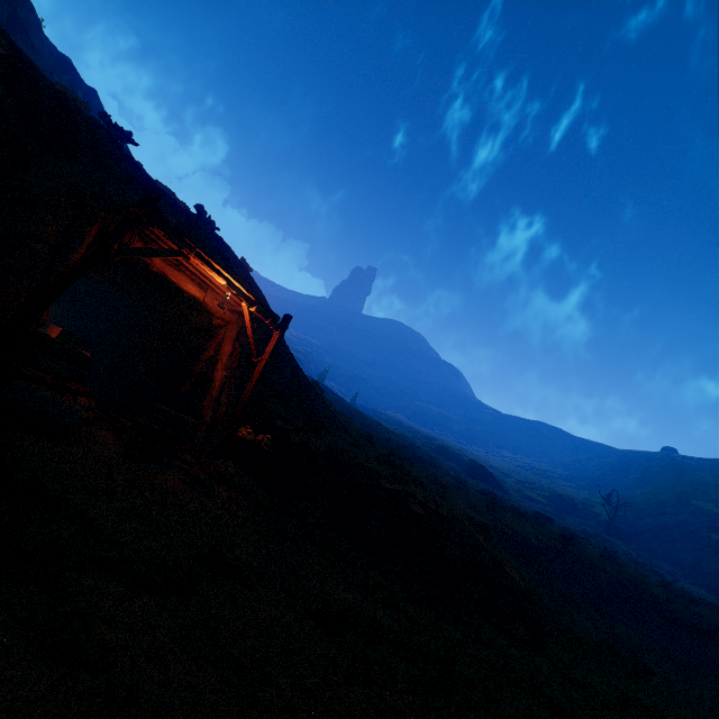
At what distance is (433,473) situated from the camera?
3091 cm

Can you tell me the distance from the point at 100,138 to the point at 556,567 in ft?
83.2

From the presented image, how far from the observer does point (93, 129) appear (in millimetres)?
10742

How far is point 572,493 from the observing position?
64.3m

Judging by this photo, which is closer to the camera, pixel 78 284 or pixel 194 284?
pixel 194 284

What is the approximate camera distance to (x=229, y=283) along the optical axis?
9.46 metres

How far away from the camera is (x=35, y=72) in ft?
34.0

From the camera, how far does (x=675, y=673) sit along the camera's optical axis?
43.7 feet

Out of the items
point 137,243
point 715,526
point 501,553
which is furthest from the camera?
point 715,526

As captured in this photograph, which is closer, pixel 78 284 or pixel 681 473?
pixel 78 284

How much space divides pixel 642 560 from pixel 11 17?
73779mm

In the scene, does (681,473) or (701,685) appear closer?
(701,685)

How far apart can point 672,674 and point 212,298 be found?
2040 centimetres

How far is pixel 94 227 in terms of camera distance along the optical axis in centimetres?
866

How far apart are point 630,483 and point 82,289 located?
287 feet

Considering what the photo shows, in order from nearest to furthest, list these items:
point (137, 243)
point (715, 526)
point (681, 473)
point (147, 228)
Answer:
1. point (147, 228)
2. point (137, 243)
3. point (715, 526)
4. point (681, 473)

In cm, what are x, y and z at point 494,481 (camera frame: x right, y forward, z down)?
(1920, 5100, 1729)

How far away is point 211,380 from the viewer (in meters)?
11.3

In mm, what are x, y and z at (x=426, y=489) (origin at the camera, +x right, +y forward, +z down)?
(2911, 15656, 5651)

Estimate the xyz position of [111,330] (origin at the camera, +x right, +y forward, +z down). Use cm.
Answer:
(-1194, 1733, -138)

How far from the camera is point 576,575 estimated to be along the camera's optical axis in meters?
17.7

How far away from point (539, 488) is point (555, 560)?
5156 centimetres

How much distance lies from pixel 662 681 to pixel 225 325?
17.6 m
